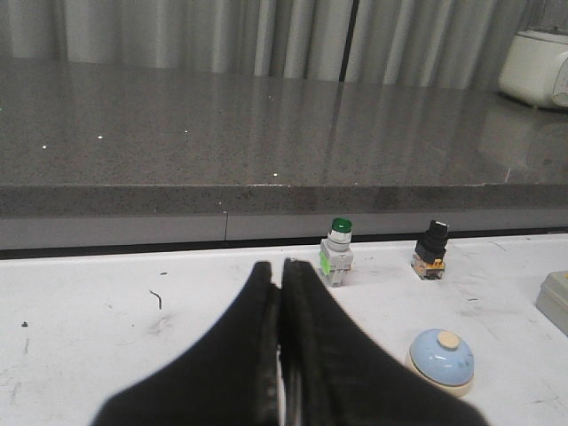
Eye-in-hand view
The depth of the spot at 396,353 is 45 centimeters.
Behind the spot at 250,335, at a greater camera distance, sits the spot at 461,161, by 62 centimeters.
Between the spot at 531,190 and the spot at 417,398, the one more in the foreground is the spot at 417,398.
